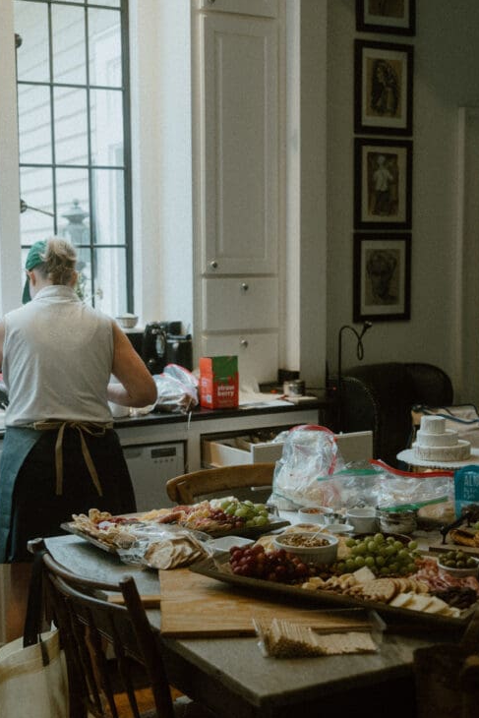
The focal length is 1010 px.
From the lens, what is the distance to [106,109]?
4539 millimetres

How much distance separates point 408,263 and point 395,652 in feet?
11.3

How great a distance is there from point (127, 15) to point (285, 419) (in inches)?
77.5

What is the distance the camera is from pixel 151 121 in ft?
14.9

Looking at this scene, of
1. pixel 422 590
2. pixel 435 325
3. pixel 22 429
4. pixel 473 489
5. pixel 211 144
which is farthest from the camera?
pixel 435 325

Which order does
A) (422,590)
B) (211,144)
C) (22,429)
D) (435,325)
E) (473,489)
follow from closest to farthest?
(422,590) → (473,489) → (22,429) → (211,144) → (435,325)

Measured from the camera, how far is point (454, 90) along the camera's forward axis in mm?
5020

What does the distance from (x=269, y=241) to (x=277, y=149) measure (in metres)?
0.41

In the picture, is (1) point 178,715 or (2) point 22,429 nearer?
(1) point 178,715

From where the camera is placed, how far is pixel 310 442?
9.29 feet

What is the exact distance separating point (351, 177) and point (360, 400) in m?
1.10

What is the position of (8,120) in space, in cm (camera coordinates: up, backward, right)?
(100, -421, -97)

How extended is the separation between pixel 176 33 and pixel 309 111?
660mm

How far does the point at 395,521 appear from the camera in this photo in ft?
7.62

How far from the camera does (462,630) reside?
5.69 ft

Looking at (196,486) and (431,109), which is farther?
(431,109)

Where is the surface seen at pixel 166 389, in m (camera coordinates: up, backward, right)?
(-0.12, -3.95, -0.29)

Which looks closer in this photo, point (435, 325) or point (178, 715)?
point (178, 715)

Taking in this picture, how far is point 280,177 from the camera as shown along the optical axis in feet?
14.7

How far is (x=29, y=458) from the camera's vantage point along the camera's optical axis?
3.13 meters

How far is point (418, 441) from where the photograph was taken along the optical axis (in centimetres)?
255

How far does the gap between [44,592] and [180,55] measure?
2.79 m

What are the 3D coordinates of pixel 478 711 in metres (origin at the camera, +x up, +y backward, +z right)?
(-0.50, -1.42, 0.34)
